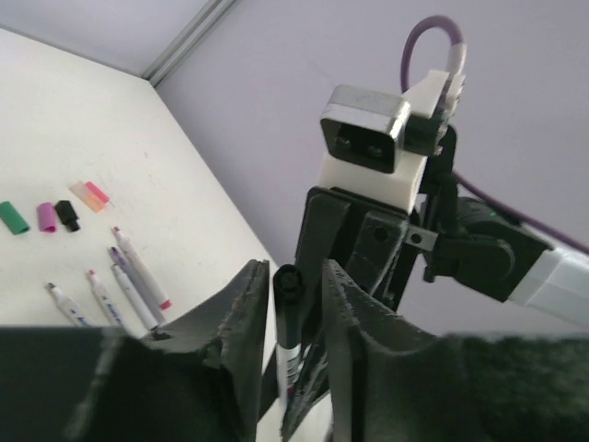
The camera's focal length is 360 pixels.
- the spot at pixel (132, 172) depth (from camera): 0.514 meters
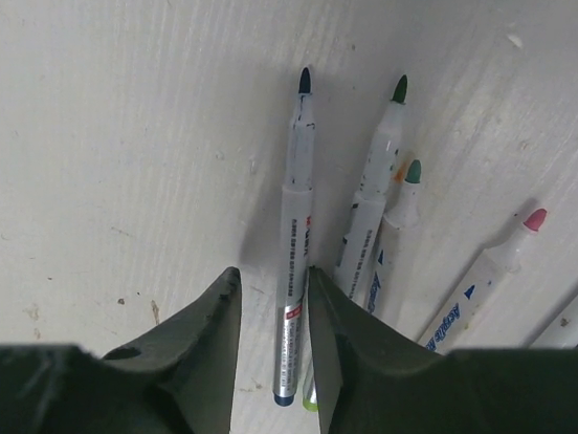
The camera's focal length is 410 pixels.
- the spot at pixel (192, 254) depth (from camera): 0.158 meters
